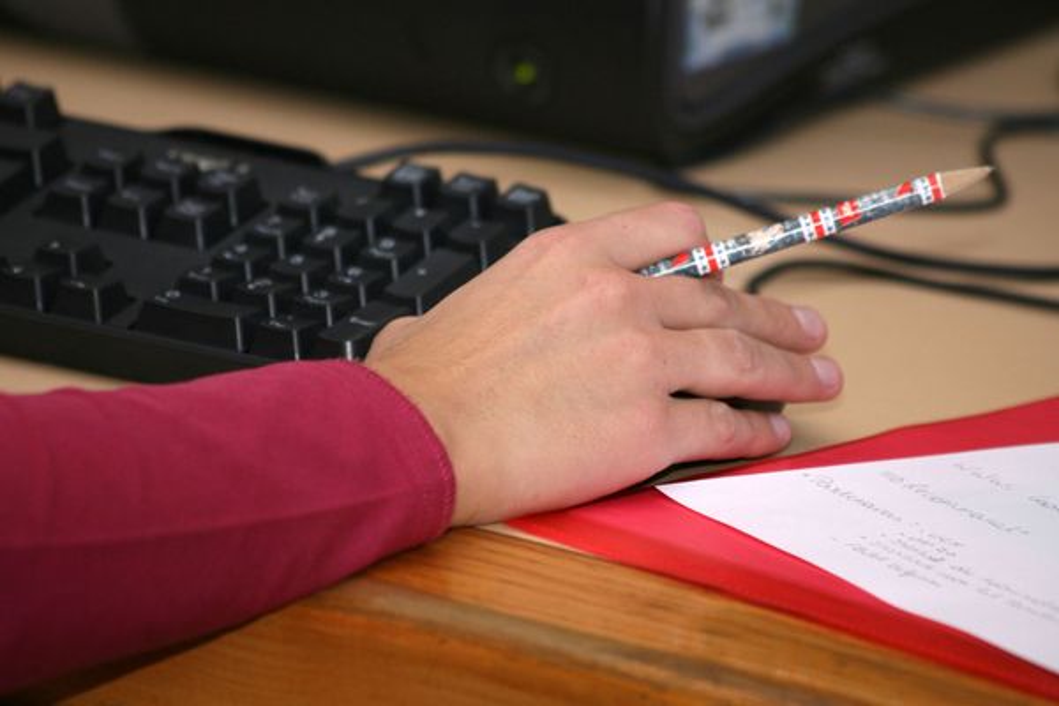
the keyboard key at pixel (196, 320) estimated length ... 4 cm
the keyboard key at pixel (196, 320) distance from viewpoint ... 89 cm
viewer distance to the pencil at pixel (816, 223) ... 87 cm
